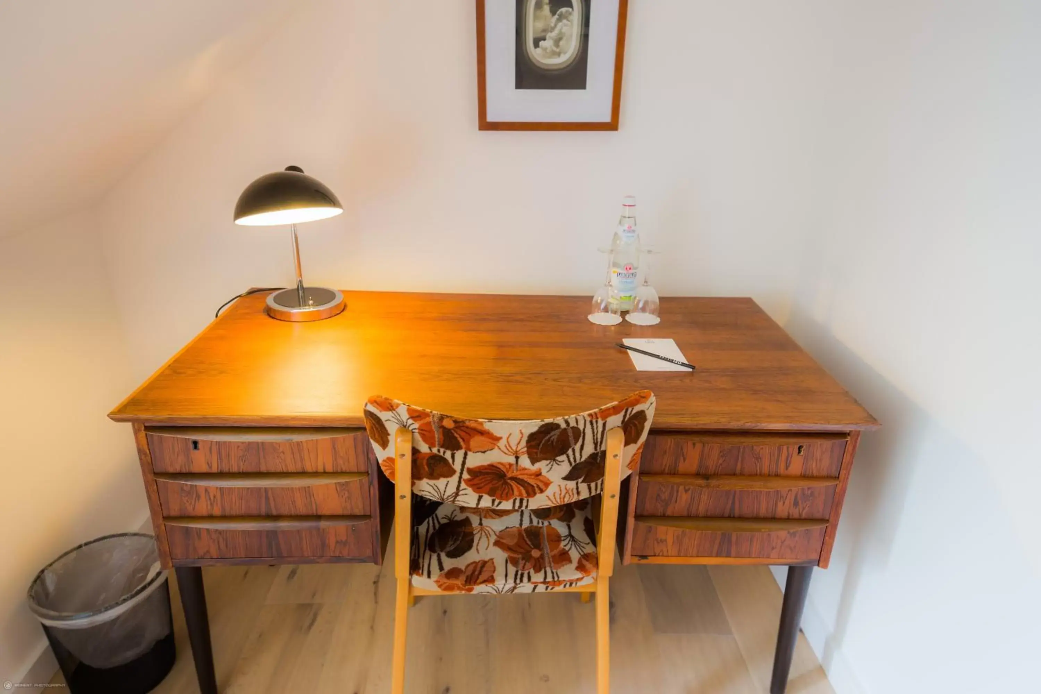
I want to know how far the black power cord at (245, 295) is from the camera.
1.92 m.
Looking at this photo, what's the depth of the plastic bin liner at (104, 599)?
1.76 m.
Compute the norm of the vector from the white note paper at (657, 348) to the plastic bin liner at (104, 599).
1.41 m.
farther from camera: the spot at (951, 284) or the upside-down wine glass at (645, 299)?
The upside-down wine glass at (645, 299).
